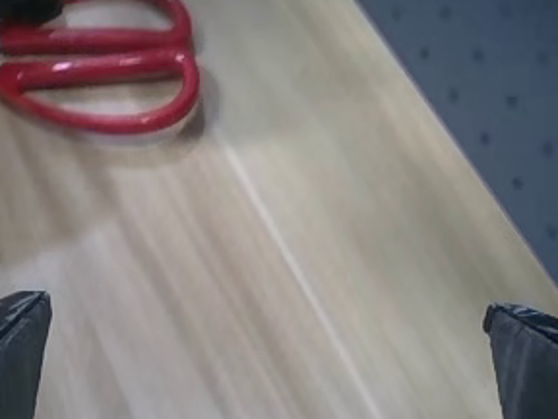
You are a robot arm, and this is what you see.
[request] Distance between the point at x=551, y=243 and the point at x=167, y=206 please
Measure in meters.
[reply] 0.153m
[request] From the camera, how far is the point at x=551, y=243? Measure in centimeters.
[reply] 31.4cm
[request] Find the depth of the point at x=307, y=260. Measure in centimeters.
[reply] 30.0cm
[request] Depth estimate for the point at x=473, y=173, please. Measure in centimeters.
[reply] 34.0cm
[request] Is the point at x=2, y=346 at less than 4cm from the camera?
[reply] no
